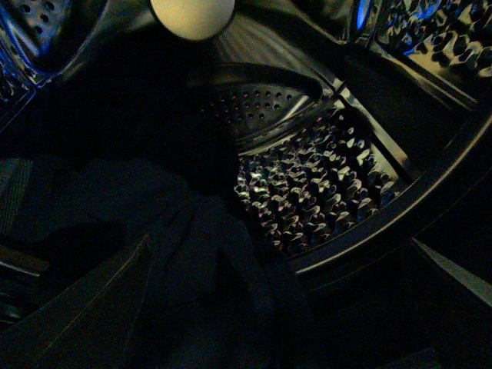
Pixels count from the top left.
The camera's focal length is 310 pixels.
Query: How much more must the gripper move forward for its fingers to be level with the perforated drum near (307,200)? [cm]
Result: 28.0 centimeters
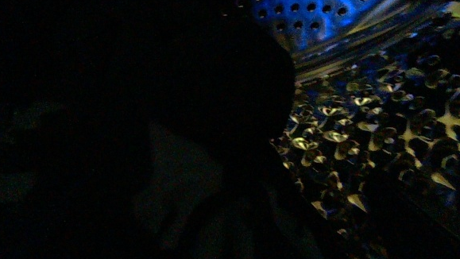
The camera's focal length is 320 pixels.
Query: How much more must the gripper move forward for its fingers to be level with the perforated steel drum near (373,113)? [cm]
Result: 18.2 centimeters
